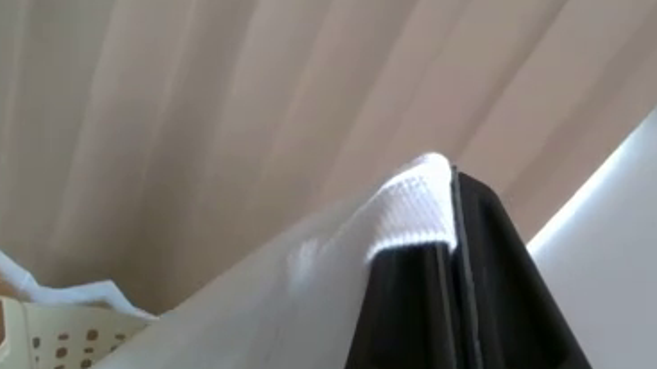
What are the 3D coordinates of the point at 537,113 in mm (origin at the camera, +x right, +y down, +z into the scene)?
(327, -111, 889)

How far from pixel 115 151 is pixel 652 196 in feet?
2.733

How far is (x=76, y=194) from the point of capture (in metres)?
1.008

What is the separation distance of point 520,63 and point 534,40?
4.0 cm

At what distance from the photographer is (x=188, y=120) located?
931 millimetres

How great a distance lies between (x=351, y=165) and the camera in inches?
38.36

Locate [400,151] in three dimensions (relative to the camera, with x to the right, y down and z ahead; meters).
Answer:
(0.118, -0.054, 0.951)

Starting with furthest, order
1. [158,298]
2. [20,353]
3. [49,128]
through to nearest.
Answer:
[158,298], [49,128], [20,353]

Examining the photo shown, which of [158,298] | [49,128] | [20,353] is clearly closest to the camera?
[20,353]

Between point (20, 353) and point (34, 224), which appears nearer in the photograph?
point (20, 353)

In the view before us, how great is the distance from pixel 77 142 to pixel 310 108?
13.97 inches

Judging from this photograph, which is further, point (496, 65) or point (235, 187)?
point (235, 187)

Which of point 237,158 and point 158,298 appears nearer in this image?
point 237,158

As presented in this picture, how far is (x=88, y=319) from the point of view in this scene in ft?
2.678

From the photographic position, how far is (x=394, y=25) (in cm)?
81.6

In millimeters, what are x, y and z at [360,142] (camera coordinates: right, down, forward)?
(53, -67, 944)

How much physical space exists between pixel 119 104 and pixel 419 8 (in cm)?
46.0

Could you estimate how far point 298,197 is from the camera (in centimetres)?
102.2

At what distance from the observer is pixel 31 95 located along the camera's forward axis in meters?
0.920

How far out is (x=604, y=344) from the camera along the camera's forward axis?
838 millimetres

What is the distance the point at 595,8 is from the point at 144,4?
0.602 meters

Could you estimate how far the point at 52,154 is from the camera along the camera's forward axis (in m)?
0.969

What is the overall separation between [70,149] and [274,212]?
329 millimetres
